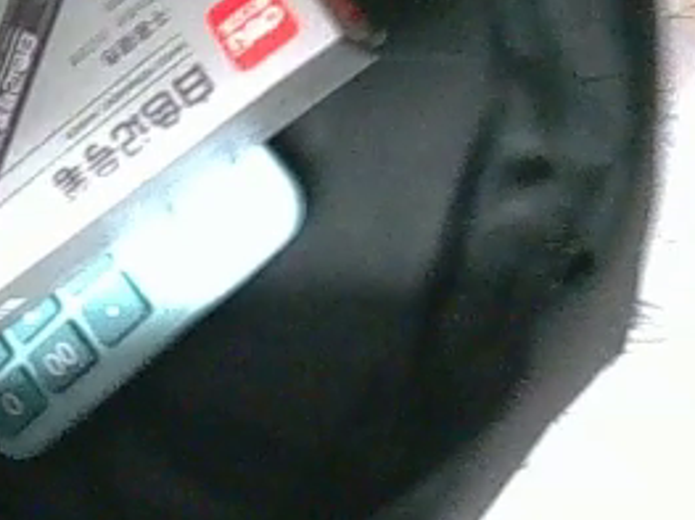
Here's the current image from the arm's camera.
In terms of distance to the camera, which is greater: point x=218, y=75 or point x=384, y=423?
Point x=384, y=423
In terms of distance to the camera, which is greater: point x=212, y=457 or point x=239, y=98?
Point x=212, y=457
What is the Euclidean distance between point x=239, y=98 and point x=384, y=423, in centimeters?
Roughly 8.9 centimetres
